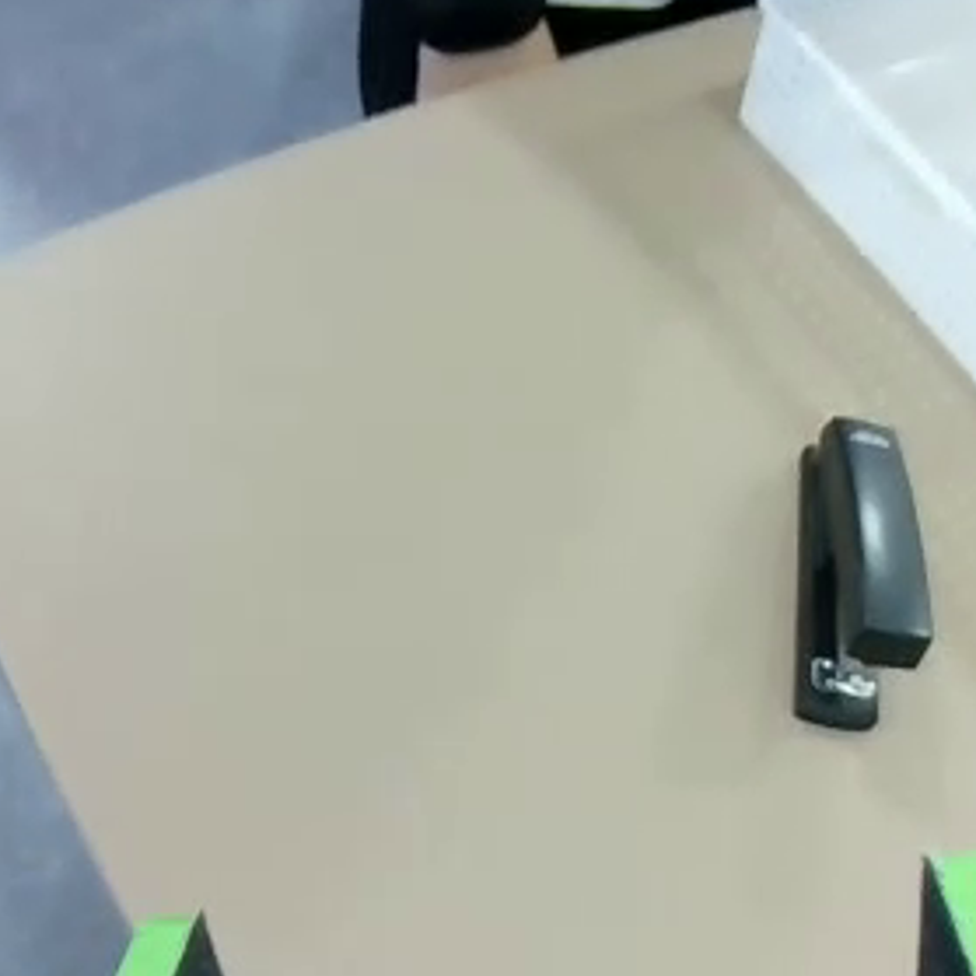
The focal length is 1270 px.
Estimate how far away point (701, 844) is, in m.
0.432
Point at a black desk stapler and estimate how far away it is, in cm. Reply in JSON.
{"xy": [862, 568], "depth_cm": 43.1}
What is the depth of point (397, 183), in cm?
55.2
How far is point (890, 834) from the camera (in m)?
0.443
